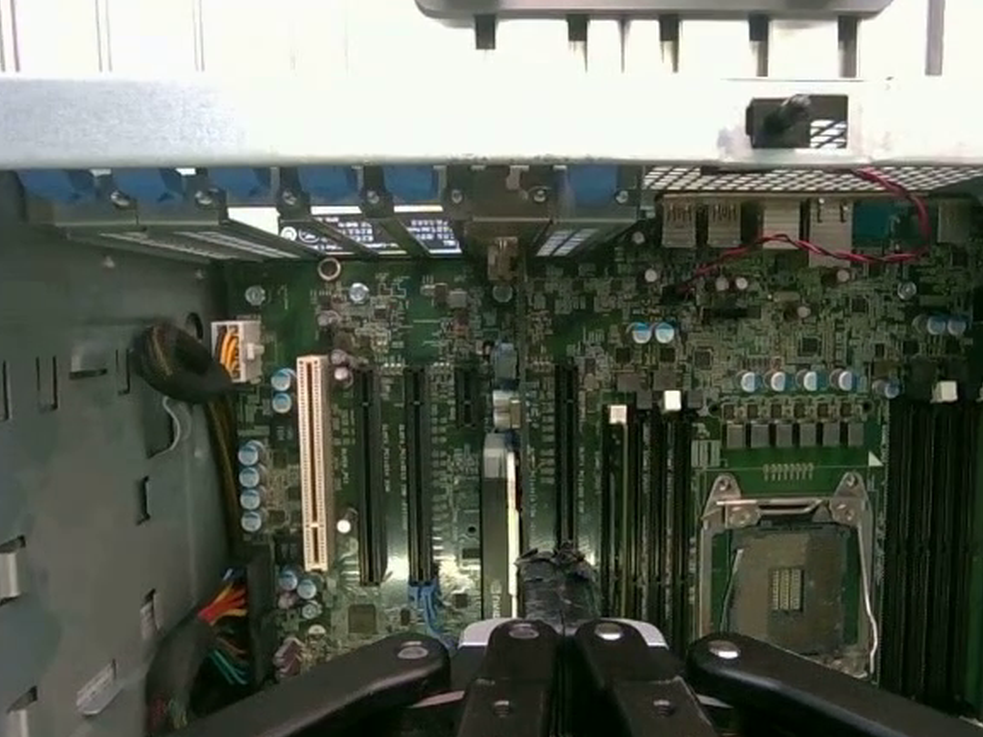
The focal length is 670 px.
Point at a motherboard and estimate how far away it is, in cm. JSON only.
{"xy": [680, 422], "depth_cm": 27.8}
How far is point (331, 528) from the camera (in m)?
0.275
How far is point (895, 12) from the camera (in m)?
0.292
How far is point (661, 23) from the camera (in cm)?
28.9
